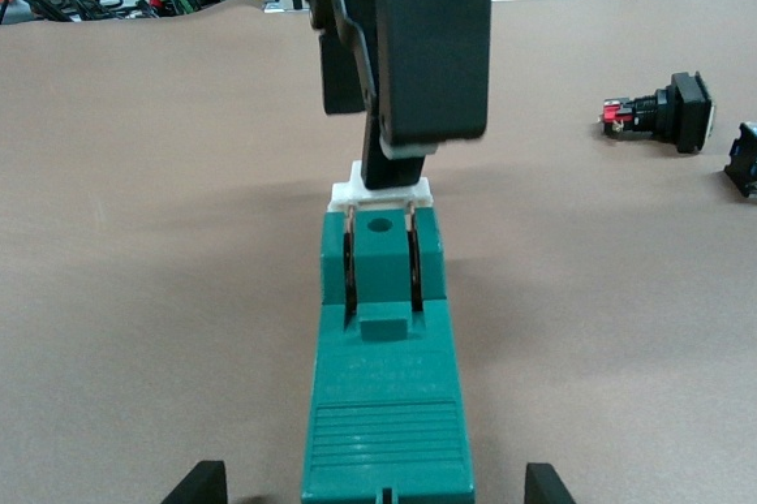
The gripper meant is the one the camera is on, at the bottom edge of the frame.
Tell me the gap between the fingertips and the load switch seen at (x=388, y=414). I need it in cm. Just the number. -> 4.0
